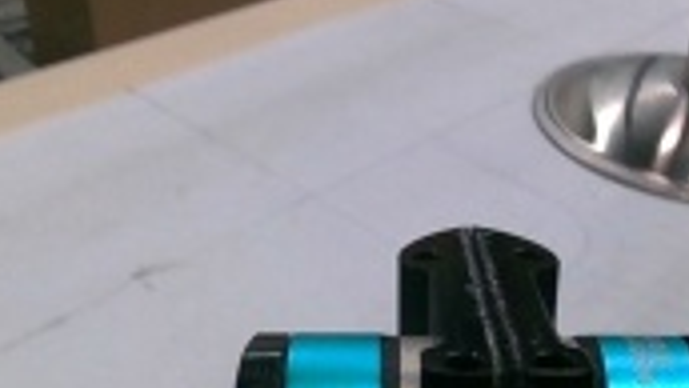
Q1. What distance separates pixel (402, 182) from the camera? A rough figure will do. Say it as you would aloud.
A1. Fourteen inches

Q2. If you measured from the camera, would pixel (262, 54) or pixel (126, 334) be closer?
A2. Pixel (126, 334)

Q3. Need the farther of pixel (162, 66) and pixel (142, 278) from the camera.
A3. Pixel (162, 66)

